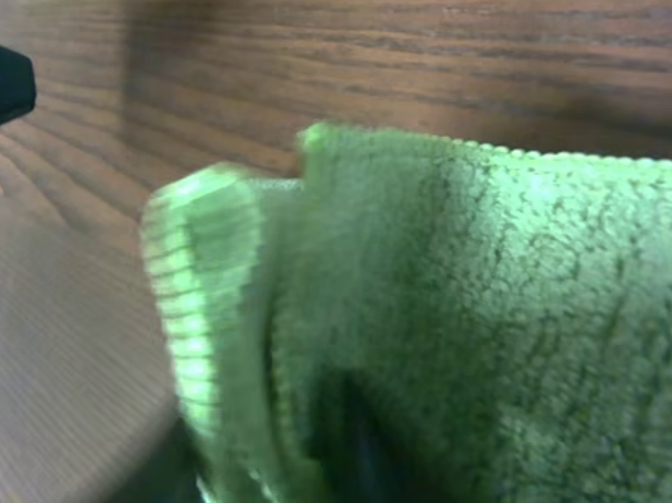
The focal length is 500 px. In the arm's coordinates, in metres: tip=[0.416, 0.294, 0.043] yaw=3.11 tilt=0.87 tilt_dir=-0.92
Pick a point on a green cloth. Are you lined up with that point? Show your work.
Green cloth: pixel (517, 284)
Where the gripper would land if it went straight down: (380, 387)
Error right in the image ≈ 0.040 m
Error up in the image ≈ 0.024 m
Image right, in the arm's axes = (cos(yaw), sin(yaw)) = (cos(3.11), sin(3.11)) = (-1.000, 0.032)
Image up, in the arm's axes = (-sin(yaw), cos(yaw)) = (-0.032, -1.000)
Move = error right × image right + error up × image up = 0.040 × (-1.000, 0.032) + 0.024 × (-0.032, -1.000) = (-0.041, -0.023) m
Target = tip + move = (0.416, 0.294) + (-0.041, -0.023) = (0.375, 0.271) m
Distance to move = √((-0.041)² + (-0.023)²) = 0.047 m
Lined up (within 0.02 m)? 0.047 ≥ 0.02, so no
